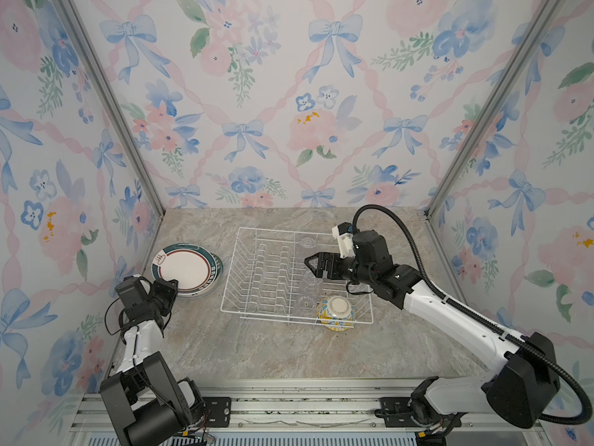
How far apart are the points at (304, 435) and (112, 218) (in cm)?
86.4
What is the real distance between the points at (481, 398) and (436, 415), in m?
0.185
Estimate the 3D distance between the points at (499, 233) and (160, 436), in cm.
102.8
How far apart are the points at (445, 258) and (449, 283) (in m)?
0.141
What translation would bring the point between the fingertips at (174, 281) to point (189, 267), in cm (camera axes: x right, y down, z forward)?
2.6, -3.9, 6.8
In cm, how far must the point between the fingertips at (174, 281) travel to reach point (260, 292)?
28.3
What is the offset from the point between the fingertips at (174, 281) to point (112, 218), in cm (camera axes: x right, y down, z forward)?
-21.8, -20.1, 4.0
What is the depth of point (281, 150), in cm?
103.7
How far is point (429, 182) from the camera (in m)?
1.138
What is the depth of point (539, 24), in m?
0.709
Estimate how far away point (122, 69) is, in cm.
82.1
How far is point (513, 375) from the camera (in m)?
0.403
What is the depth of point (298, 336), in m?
0.889
